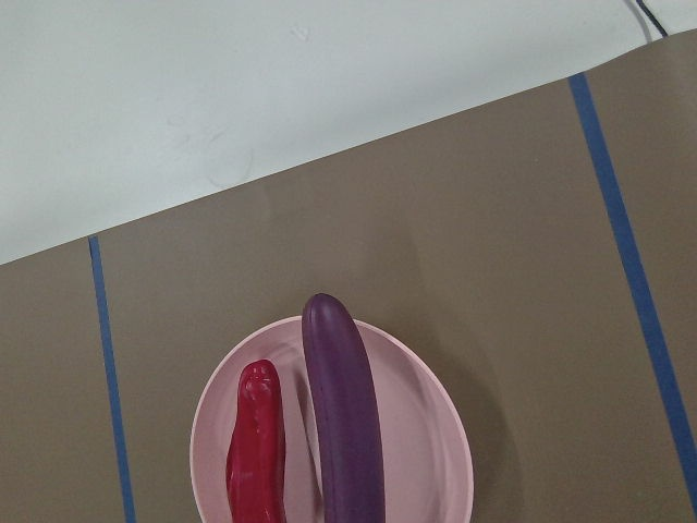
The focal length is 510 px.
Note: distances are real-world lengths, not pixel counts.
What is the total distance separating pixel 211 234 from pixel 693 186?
1.094 ft

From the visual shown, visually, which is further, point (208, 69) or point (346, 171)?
point (208, 69)

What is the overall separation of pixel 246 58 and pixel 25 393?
15.17 inches

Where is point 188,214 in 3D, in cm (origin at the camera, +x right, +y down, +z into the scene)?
(-13.1, -4.1, 41.5)

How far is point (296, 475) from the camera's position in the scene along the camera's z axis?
364 millimetres

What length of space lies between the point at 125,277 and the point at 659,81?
0.418m

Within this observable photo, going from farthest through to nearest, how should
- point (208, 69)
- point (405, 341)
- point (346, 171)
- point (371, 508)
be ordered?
1. point (208, 69)
2. point (346, 171)
3. point (405, 341)
4. point (371, 508)

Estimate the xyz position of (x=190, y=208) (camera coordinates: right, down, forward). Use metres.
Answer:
(-0.130, -0.045, 0.415)

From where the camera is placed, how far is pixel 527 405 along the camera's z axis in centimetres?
32.1

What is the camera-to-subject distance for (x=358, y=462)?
29.8 centimetres

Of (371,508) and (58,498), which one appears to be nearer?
(371,508)

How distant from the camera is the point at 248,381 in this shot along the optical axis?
35.5cm

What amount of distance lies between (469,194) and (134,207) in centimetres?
37.6

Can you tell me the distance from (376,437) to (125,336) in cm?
24.2

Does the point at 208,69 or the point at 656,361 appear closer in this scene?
the point at 656,361

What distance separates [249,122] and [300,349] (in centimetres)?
25.8

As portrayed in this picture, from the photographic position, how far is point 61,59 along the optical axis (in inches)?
24.11

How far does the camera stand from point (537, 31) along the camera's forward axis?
419mm

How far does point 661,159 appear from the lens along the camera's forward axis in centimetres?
30.6

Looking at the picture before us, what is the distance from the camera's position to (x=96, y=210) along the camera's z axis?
1.863ft

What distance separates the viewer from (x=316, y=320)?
30.8cm

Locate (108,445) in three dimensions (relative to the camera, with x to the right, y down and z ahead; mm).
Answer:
(-202, 153, 425)

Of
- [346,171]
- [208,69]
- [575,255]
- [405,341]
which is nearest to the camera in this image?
[575,255]
